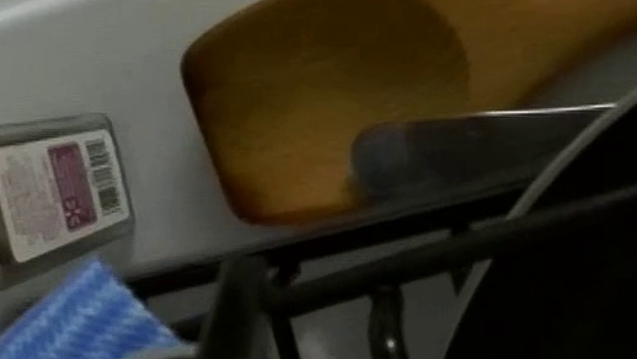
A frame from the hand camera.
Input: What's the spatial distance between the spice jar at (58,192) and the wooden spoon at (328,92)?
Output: 3.3in
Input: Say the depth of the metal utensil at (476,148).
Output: 10.3in
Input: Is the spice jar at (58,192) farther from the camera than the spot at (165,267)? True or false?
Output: false
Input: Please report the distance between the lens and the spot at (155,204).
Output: 11.9in
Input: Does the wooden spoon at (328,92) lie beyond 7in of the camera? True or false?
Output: true
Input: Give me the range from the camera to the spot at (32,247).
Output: 9.5in
